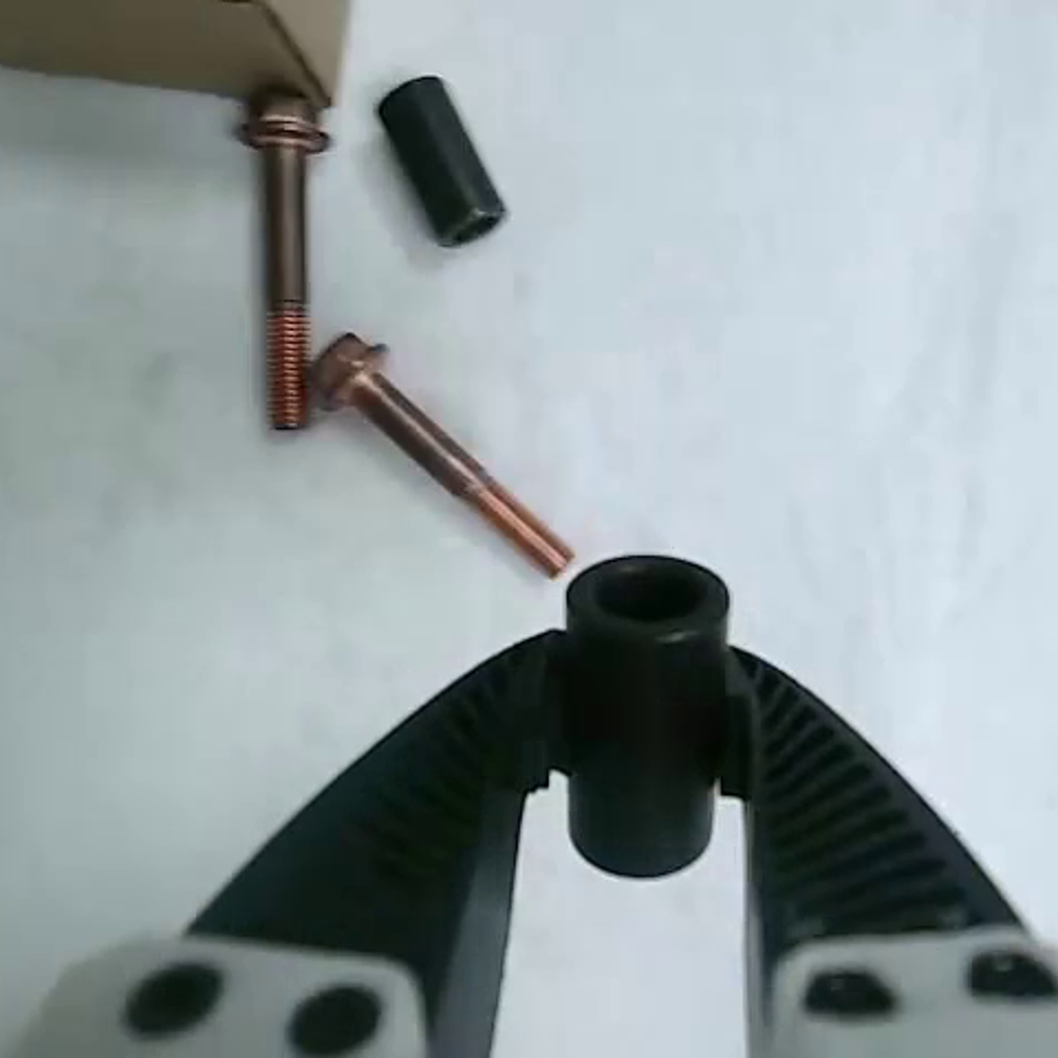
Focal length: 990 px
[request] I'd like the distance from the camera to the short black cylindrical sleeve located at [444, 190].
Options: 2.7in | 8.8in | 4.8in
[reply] 8.8in
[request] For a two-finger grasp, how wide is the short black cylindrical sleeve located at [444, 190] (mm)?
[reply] 18mm
